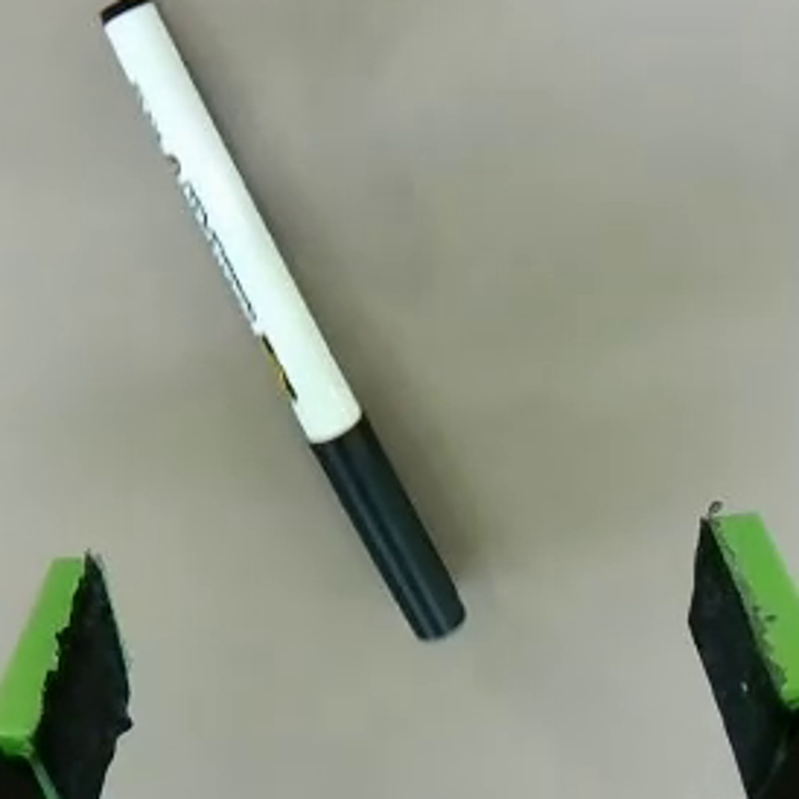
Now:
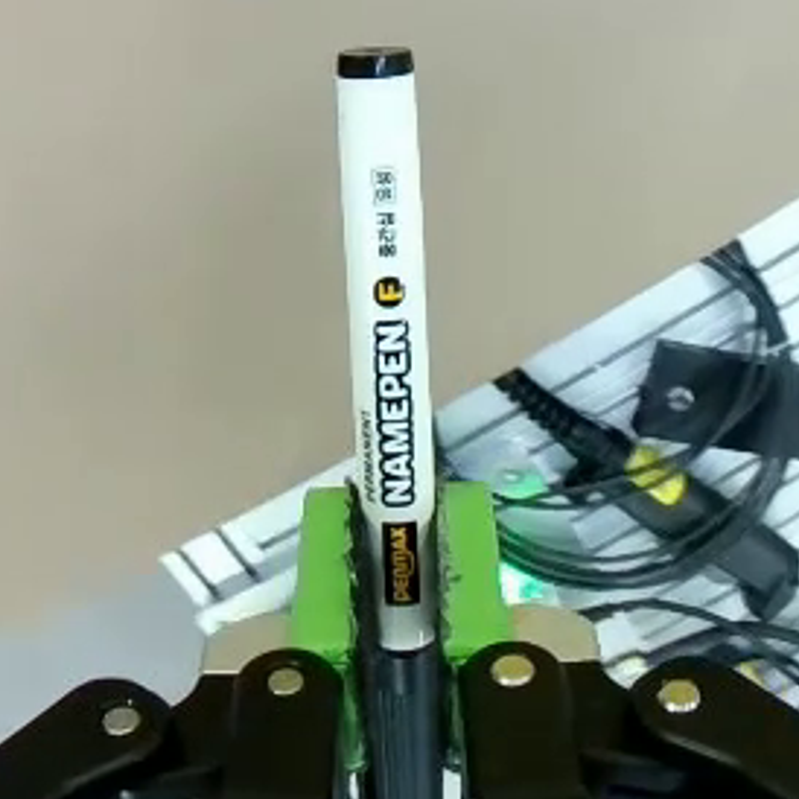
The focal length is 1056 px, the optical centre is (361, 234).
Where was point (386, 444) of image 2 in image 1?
moved
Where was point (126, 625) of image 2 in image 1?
hidden
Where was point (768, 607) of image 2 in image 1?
out of view
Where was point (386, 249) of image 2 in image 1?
moved
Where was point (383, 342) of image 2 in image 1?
moved
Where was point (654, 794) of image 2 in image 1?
on the gripper
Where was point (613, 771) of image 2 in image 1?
on the gripper
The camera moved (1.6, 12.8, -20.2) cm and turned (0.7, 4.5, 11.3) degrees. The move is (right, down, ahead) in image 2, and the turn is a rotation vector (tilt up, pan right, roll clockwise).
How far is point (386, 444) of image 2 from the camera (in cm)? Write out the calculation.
Match in image 1: it moved, so can't triangulate
Depth ≈ 13.4 cm
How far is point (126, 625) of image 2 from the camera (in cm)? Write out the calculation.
Match in image 1: hidden, so can't triangulate
Depth ≈ 125.5 cm
